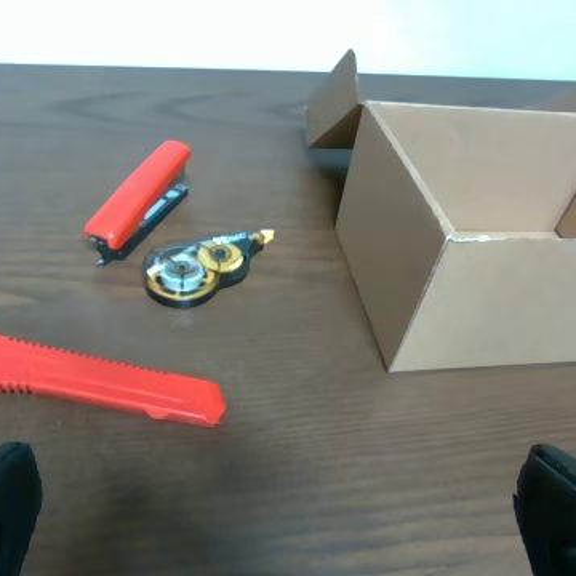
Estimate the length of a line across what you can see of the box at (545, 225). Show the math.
Real size ≈ 16.7 cm
Opposite edges: (538, 106), (553, 362)
Apparent size = √((553 - 538)² + (362 - 106)²) = 256 px
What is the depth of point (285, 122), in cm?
50.5
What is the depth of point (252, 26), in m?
0.56
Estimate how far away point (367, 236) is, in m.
0.32
